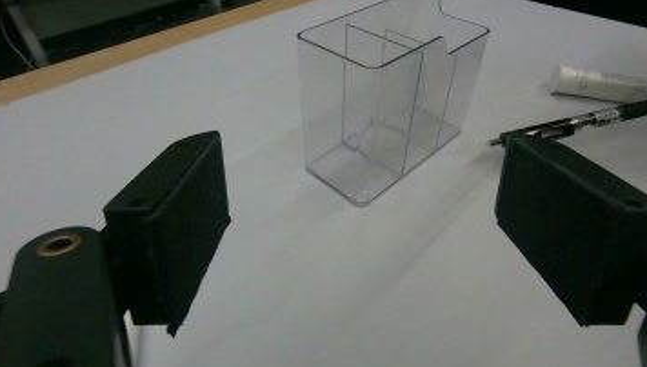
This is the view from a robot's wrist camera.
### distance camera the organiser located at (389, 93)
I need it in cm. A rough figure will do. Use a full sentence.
Along the camera's viewing axis, the organiser located at (389, 93) is 21 centimetres out.

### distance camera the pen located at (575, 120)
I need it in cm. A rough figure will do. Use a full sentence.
Along the camera's viewing axis, the pen located at (575, 120) is 27 centimetres out.

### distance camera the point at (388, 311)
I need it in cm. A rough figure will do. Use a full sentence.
Along the camera's viewing axis, the point at (388, 311) is 21 centimetres out.

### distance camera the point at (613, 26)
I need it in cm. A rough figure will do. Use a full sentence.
Along the camera's viewing axis, the point at (613, 26) is 47 centimetres out.

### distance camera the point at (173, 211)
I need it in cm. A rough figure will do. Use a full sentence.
Along the camera's viewing axis, the point at (173, 211) is 8 centimetres out.

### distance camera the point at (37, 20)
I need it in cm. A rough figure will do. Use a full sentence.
Along the camera's viewing axis, the point at (37, 20) is 150 centimetres out.

